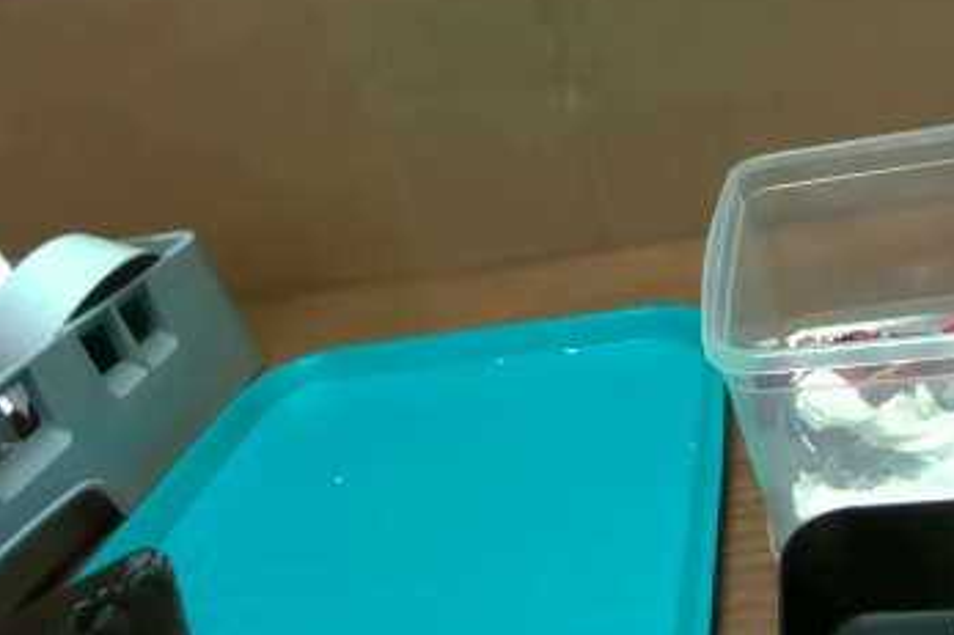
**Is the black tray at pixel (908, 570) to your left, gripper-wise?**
Nope

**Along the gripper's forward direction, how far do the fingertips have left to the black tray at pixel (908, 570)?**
16.1 cm

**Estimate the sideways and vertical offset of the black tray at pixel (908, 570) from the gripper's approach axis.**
10.1 cm to the right, 14.5 cm down

